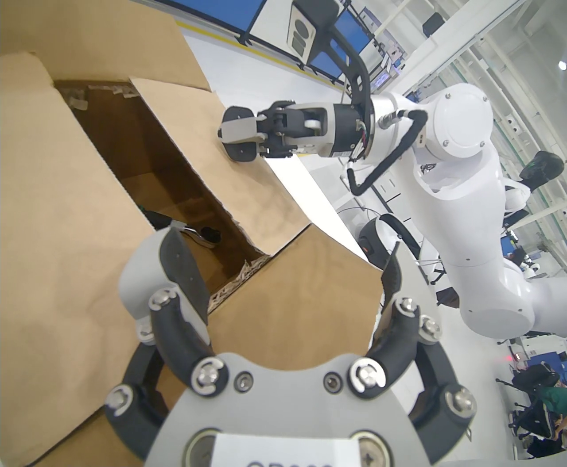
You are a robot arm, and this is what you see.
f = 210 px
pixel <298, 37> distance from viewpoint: 0.20 m.
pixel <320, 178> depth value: 2.16 m.
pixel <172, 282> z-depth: 0.08 m.
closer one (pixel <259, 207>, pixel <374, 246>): Pixel <259, 207>.
